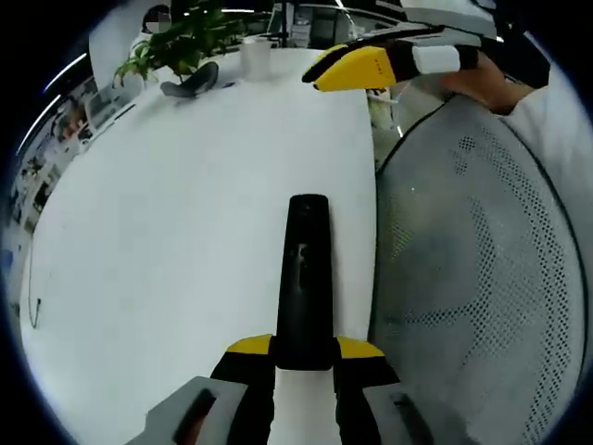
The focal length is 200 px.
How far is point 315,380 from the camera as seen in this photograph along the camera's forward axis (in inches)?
4.82

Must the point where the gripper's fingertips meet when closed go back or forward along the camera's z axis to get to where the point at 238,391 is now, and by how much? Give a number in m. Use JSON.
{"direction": "back", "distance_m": 0.072}

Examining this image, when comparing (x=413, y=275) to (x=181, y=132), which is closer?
(x=413, y=275)

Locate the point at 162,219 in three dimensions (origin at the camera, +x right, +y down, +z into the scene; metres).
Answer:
(-0.168, -0.022, 0.183)

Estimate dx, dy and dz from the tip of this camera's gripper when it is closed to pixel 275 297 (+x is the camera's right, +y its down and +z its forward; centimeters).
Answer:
(-2.3, -0.2, 3.0)

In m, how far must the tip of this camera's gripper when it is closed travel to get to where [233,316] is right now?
0.06

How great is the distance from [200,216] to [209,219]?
0.043ft

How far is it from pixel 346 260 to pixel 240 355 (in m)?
0.12

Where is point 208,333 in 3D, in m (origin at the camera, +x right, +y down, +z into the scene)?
(-0.082, 0.079, 0.135)

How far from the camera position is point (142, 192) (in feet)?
0.66

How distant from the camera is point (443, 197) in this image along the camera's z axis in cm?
14.0

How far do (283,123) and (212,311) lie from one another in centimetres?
28.4

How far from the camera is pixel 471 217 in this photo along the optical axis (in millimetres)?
112

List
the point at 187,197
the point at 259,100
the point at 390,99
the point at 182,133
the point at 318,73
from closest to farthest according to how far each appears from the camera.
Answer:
the point at 318,73 < the point at 187,197 < the point at 182,133 < the point at 259,100 < the point at 390,99

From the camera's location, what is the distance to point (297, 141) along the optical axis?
0.25 m

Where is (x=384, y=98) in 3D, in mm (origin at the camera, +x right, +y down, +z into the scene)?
(411, -731, 779)

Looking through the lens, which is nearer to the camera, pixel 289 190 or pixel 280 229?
pixel 280 229

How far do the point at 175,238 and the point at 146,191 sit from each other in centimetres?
11.4

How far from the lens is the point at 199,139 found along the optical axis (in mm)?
256

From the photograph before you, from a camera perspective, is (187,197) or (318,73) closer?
(318,73)

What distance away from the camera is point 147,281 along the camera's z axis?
148 mm

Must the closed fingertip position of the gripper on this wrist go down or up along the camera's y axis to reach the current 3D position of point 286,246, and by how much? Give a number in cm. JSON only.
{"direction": "up", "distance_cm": 4.4}

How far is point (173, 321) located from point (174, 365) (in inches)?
1.67

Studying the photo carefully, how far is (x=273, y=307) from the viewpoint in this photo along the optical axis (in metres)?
0.15

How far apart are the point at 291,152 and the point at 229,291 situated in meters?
0.18

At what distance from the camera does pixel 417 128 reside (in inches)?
6.88

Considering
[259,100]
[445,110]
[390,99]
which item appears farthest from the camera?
[390,99]
